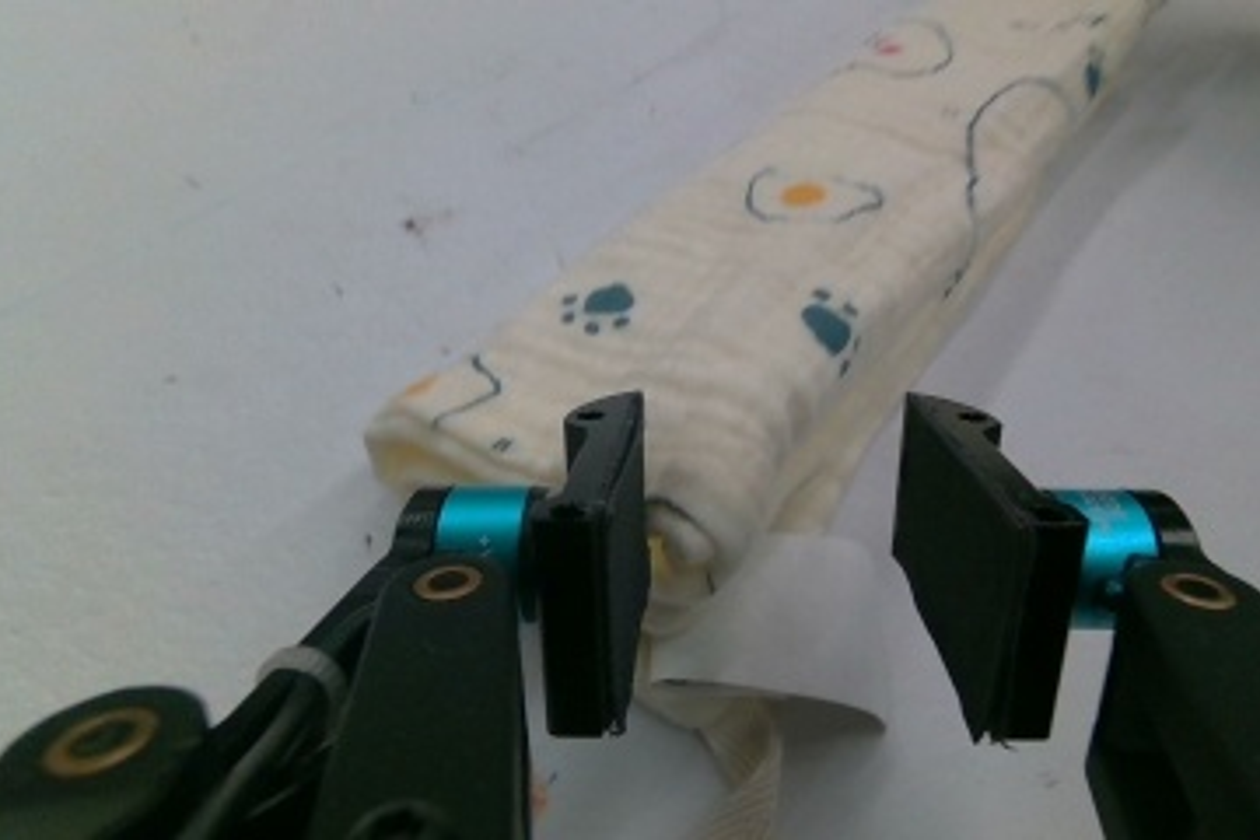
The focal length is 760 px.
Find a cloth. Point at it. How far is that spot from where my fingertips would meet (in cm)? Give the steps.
Where the fingertips would meet: pixel (765, 470), depth ≈ 11.4 cm
Cloth: pixel (764, 306), depth ≈ 15.0 cm
Forward = object depth − fingertip depth = 15.0 − 11.4 = 3.6 cm
Right of the fingertips ≈ 0.3 cm
Down from the fingertips ≈ -3.0 cm
Distance = √(forward² + right² + down²) = √(3.6² + 0.3² + (-3.0)²) = 4.7 cm
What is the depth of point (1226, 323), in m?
0.210
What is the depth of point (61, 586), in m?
0.130
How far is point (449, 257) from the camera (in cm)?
18.9
